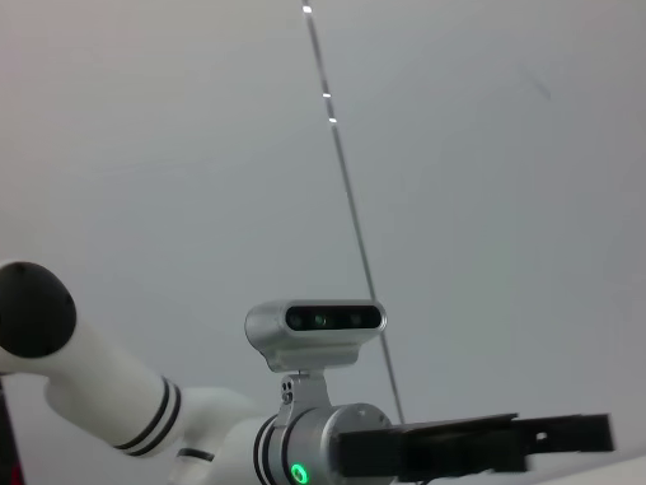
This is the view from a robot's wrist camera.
- Camera-to-spot at 431,7 range?
- 33.7 inches from the camera.
- Estimate depth: the spot at 277,360.
- 20.5 inches from the camera.
- Work out how far the spot at 431,7 is from the spot at 536,141.
- 7.5 inches
- How far off is the spot at 191,69 from whoever took this picture?
- 33.5 inches from the camera.
